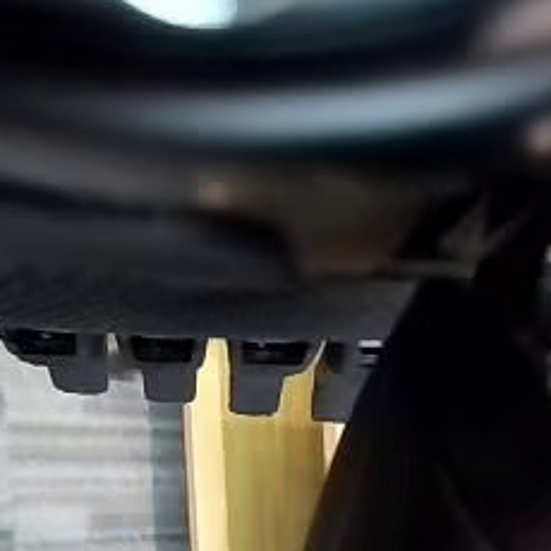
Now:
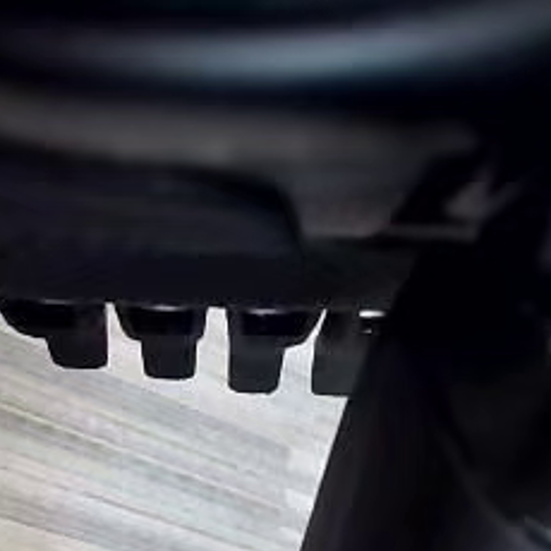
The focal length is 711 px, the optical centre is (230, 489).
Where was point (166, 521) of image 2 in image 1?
out of view
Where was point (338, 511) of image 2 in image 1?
on the gripper
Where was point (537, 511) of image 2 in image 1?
on the gripper
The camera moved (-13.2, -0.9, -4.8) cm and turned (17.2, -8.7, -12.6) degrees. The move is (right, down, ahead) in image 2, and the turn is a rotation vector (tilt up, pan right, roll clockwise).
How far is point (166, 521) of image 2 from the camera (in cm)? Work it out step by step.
Same point in image 1: out of view, so can't triangulate
Estimated depth ≈ 64.3 cm
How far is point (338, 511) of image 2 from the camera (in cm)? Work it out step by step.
Same point in image 1: it moves with the camera, so can't triangulate
Estimated depth ≈ 5.2 cm
